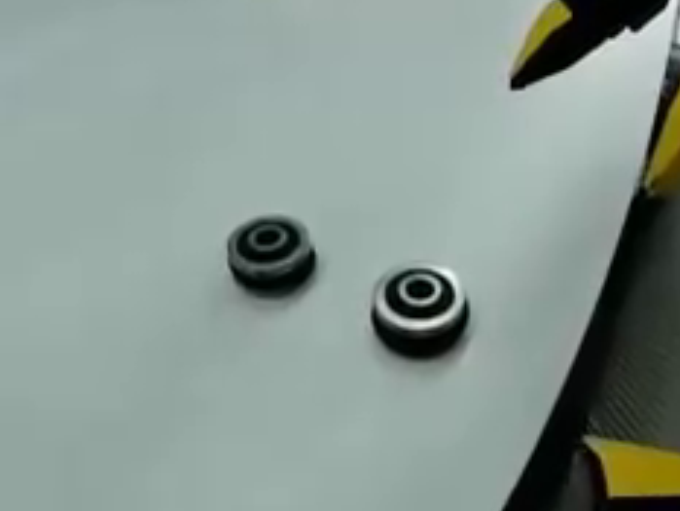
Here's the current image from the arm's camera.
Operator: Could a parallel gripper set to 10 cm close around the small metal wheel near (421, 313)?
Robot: Yes
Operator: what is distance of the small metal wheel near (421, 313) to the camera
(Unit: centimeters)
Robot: Around 26.1 cm.
